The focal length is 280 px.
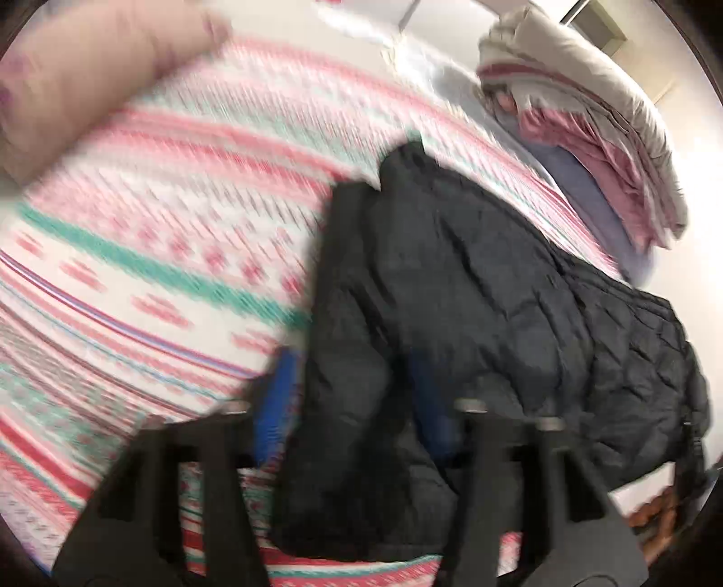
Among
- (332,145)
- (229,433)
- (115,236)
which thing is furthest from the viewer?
(332,145)

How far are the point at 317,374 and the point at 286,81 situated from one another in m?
0.352

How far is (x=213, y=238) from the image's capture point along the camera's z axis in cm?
17.0

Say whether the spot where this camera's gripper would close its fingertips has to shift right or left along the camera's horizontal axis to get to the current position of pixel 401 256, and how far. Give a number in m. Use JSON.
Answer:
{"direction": "right", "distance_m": 0.034}

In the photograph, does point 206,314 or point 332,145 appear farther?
point 332,145

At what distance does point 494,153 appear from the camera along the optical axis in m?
0.446

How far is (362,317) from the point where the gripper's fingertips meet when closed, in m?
0.031

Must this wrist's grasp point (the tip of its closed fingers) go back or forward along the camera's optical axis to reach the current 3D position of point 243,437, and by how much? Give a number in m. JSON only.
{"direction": "back", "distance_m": 0.071}

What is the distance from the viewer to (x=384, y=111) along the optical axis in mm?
334

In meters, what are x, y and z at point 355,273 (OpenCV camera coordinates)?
(0.003, -0.007, 0.166)

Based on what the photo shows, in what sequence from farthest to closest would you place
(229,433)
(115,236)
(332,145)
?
(332,145)
(115,236)
(229,433)

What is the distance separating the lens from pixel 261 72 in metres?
0.278

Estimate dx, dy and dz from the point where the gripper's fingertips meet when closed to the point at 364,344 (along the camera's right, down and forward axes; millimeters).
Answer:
(8, -3, 17)

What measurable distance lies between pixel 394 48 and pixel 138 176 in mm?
772

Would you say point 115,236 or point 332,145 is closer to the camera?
point 115,236

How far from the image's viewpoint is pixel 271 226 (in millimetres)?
192

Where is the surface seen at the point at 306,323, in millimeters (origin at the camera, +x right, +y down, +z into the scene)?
(-29, 24, 174)

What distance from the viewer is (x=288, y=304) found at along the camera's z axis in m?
0.174

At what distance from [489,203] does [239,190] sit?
0.255 meters

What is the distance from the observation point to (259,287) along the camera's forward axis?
17.1 centimetres

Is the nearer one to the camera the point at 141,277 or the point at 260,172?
the point at 141,277

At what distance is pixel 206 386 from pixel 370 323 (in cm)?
10.1

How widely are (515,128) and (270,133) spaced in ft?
1.849

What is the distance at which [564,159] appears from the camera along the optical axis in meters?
0.488

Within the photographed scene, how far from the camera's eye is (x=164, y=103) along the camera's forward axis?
0.199 m

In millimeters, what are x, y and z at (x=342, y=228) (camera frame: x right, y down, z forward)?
(-6, -39, 186)

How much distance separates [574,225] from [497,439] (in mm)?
723
